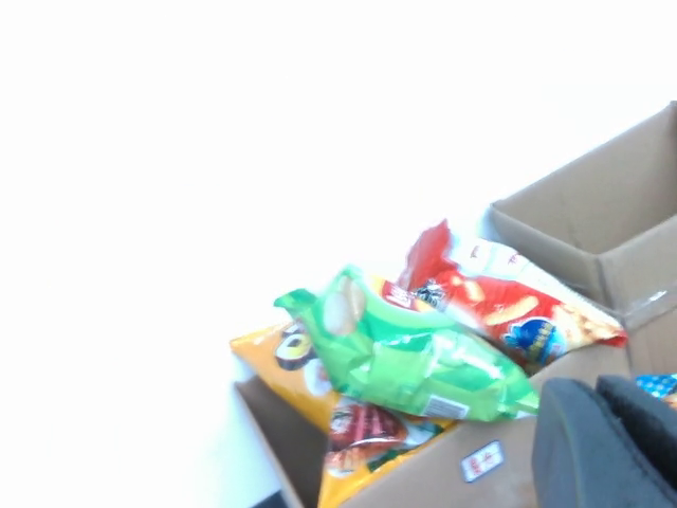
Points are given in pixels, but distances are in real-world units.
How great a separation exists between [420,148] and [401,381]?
0.279 meters

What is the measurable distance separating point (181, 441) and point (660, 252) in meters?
0.491

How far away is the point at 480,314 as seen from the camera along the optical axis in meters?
0.540

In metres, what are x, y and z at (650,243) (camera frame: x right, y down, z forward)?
(0.275, -0.016, 0.563)

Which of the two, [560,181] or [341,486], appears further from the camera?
[560,181]

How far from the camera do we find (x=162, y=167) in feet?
1.836

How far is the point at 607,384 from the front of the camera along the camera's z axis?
0.349 ft

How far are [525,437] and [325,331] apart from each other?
204 mm

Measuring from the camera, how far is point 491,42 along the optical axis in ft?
2.111

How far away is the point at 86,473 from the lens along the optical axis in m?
0.626

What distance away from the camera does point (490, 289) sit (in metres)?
0.548

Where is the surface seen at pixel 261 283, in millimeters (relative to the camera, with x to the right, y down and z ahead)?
(-73, 20, 632)

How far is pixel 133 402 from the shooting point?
62.1cm

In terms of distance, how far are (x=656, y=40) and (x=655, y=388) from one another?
0.389 m

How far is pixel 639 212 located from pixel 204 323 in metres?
0.502

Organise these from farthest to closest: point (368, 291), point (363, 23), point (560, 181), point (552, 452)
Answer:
point (560, 181)
point (363, 23)
point (368, 291)
point (552, 452)

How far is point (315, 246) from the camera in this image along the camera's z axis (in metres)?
0.642

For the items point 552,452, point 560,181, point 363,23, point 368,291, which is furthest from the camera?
point 560,181

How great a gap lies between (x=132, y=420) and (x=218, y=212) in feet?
0.730

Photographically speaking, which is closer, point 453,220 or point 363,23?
point 363,23

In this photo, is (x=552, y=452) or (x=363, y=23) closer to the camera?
(x=552, y=452)

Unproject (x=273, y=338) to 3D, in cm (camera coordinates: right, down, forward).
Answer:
(-5.8, 7.1, 60.1)

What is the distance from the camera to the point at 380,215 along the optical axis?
660 millimetres
